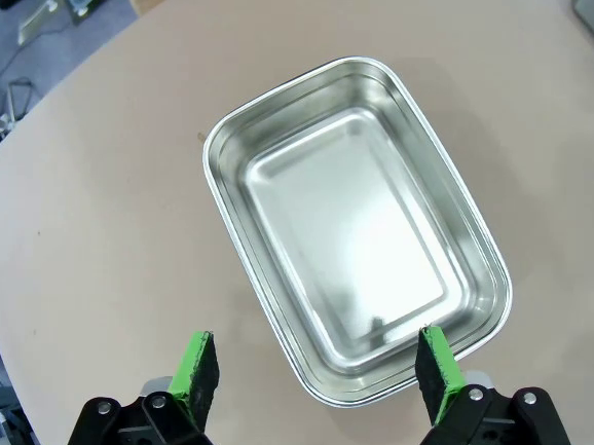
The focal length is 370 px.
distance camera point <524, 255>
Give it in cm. Approximately 22.3cm.
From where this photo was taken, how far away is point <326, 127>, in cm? Point <326, 127> sits about 25.9cm away.
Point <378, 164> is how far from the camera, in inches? I'd estimate 9.8in.
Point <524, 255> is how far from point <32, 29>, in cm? About 249.1cm.
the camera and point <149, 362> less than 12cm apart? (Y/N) N
